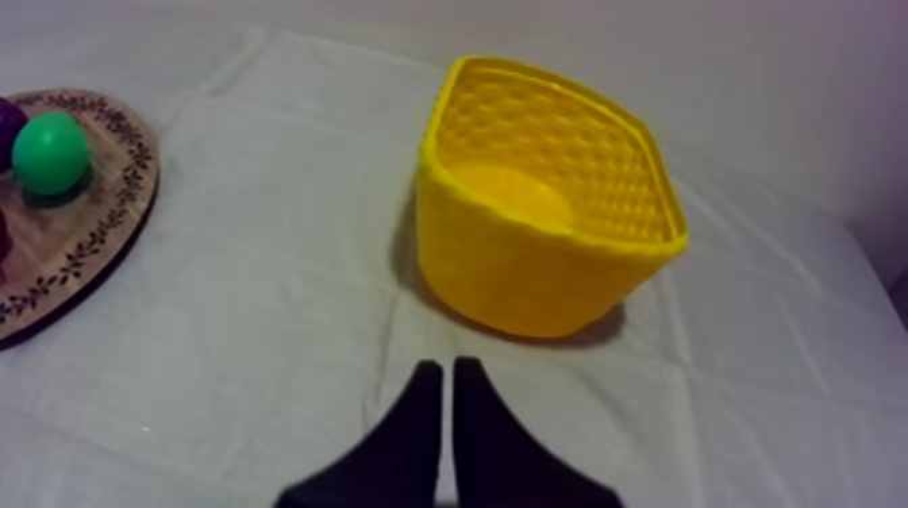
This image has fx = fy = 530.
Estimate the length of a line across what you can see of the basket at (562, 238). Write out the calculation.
Real size ≈ 15.7 cm
Edges: (420, 164), (675, 255)
Apparent size = √((675 − 420)² + (255 − 164)²) = 271 px
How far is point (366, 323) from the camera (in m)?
0.327
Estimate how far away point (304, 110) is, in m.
0.469
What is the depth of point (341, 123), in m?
0.469
